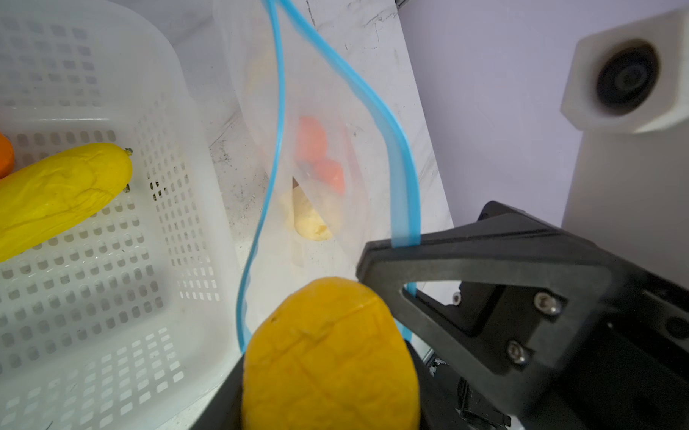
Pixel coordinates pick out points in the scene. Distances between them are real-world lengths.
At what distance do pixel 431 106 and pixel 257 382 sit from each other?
71.2 centimetres

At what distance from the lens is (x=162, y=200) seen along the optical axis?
0.23 metres

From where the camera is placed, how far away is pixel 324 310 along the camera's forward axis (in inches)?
2.75

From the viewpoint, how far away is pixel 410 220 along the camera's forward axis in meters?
0.10

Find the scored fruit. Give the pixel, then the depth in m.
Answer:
(330, 364), 0.063 m

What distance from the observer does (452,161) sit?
671 millimetres

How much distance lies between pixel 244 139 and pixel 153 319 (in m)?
0.21

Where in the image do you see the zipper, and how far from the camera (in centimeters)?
(403, 175), 9.5 centimeters

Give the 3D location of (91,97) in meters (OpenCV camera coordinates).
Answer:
(-0.221, -0.096, 0.210)

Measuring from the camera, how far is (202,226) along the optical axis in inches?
7.88

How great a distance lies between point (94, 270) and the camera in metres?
0.22

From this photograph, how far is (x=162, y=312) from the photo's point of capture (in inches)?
9.94

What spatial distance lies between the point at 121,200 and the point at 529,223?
1.054ft

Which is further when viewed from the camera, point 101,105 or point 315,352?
point 101,105

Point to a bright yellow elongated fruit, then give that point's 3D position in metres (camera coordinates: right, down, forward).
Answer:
(48, 199), at (-0.212, -0.010, 0.171)

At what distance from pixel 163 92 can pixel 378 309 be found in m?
0.23

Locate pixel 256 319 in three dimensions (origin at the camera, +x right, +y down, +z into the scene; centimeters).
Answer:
(-11.0, 12.2, 31.6)

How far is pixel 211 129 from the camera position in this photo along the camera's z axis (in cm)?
30.0

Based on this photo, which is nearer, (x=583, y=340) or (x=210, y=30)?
(x=583, y=340)

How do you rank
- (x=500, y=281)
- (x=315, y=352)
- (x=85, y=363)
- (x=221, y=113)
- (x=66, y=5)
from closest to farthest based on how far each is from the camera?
(x=315, y=352), (x=500, y=281), (x=66, y=5), (x=85, y=363), (x=221, y=113)
